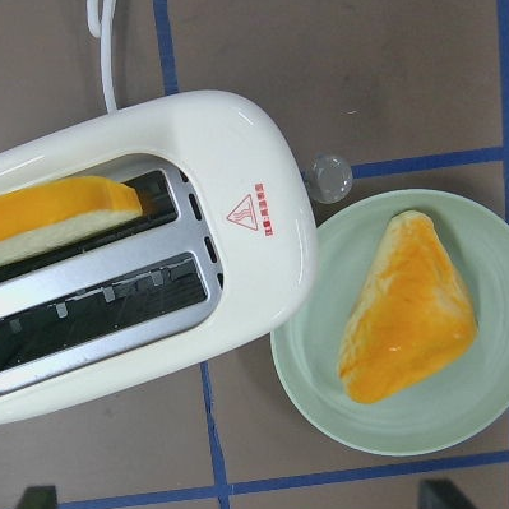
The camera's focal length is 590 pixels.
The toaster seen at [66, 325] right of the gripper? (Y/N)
N
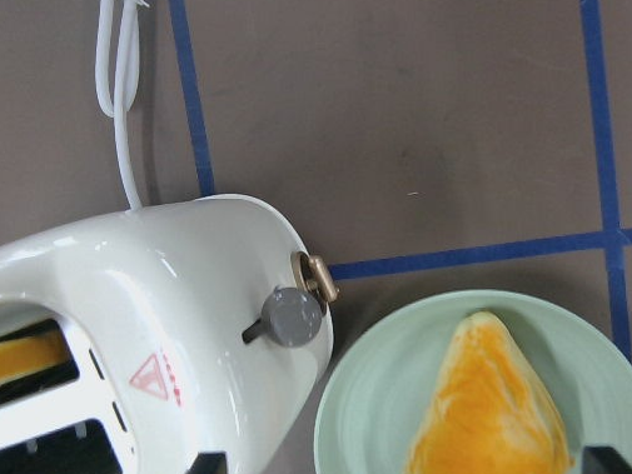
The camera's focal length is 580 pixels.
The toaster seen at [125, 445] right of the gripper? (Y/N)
N
